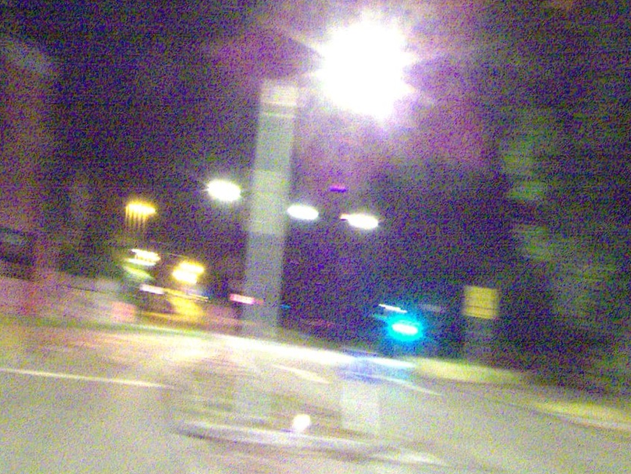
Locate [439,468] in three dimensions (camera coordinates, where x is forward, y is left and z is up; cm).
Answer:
(794, -137, -245)

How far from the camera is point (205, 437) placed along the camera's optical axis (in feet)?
26.8

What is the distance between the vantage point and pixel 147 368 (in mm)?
16121

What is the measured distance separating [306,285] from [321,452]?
56.1m

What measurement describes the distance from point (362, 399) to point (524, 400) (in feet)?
16.2

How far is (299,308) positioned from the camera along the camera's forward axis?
77285 mm

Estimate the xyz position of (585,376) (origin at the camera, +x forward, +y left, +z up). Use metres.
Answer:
(24.41, -9.05, -4.49)

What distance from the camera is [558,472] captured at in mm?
8288

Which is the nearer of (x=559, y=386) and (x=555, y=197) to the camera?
(x=555, y=197)

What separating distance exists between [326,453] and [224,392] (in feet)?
12.8

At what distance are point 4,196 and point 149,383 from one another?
28962mm

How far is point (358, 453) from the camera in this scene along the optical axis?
8.39 m

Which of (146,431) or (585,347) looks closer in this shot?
(146,431)

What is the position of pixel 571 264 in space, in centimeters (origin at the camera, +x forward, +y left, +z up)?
(1627, -561, -60)

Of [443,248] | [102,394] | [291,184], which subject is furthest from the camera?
[291,184]

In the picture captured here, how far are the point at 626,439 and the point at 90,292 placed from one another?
31.6 m

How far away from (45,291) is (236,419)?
29527 mm

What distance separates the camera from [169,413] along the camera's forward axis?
32.1 feet

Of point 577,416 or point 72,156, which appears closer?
point 577,416

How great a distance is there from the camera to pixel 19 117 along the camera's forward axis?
39692 mm

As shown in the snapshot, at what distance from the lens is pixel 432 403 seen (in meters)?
15.6

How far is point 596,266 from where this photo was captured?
16.0 m

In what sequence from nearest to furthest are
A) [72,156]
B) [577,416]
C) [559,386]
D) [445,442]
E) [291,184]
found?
[445,442] → [577,416] → [559,386] → [72,156] → [291,184]
